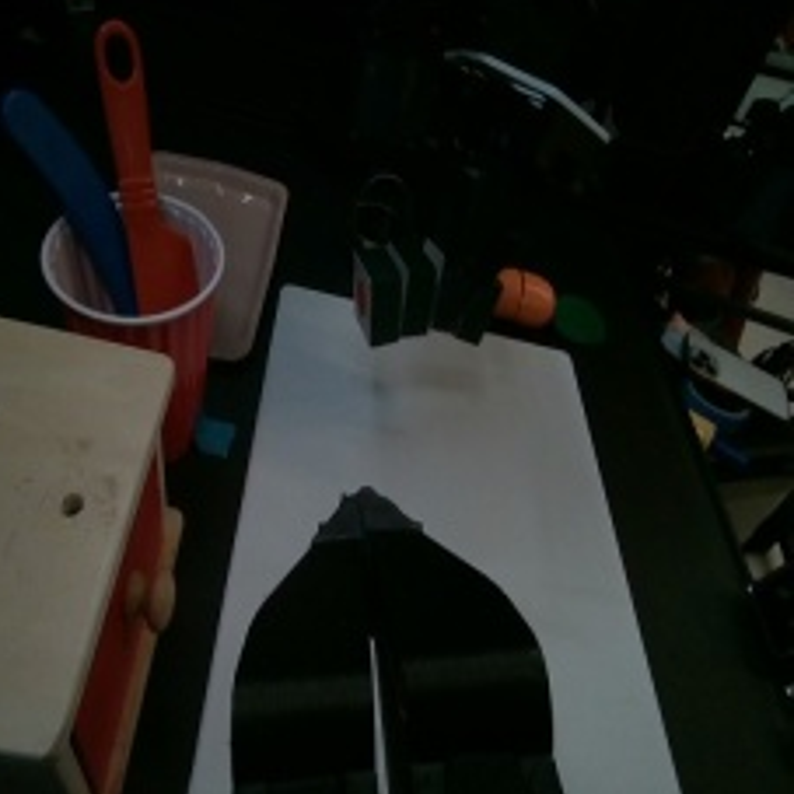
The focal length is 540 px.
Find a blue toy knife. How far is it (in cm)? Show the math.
Position in the image: (92, 218)
Opposite edges: (63, 208), (102, 185)
Apparent size = √((102 - 63)² + (208 - 185)²) = 45 px
True size ≈ 2.3 cm
Distance = focal length · true size / apparent size = 540 · 2.3 / 45 = 27.6 cm
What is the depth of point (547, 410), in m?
0.432
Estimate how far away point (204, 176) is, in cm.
55.1
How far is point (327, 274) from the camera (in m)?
0.490
